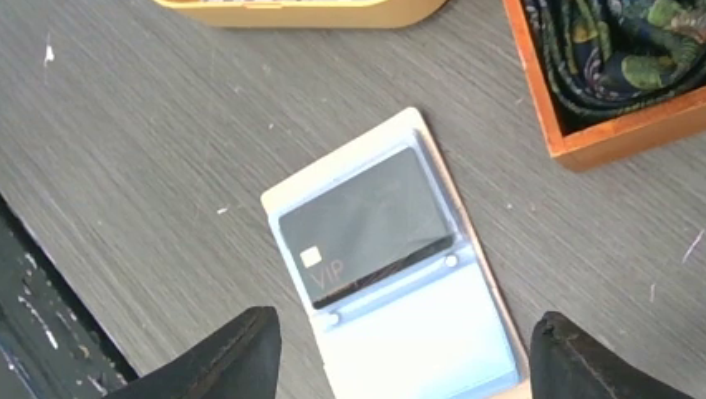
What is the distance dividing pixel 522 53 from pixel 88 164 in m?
0.309

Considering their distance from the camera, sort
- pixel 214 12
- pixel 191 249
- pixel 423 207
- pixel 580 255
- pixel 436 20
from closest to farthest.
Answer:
pixel 580 255 → pixel 423 207 → pixel 436 20 → pixel 214 12 → pixel 191 249

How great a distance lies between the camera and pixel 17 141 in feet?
1.713

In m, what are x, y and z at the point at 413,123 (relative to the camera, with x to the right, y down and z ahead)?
(0.031, -0.038, 0.365)

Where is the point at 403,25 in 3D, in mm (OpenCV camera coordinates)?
(27, -88, 371)

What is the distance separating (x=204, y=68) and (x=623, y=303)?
10.98 inches

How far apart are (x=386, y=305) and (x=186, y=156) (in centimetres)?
16.7

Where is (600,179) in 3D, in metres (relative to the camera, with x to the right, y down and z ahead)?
(0.114, -0.009, 0.322)

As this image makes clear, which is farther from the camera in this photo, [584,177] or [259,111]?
[259,111]

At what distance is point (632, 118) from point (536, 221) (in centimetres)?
7.9

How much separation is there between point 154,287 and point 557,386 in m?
0.365

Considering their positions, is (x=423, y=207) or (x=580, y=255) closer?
(x=580, y=255)

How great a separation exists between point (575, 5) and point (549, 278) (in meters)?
0.124

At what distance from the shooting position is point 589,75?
0.274 metres

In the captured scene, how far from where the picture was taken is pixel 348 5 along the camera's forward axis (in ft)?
1.138

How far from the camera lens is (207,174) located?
0.436m

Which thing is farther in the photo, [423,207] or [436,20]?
[436,20]

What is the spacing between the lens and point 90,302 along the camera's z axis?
47.1 centimetres

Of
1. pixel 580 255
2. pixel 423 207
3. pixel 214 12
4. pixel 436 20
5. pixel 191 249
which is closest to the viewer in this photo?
pixel 580 255

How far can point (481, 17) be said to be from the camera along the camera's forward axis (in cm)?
36.1

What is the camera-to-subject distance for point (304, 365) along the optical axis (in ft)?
1.273

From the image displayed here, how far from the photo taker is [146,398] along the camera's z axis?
3.80 inches

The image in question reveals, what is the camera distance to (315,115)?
0.403 metres
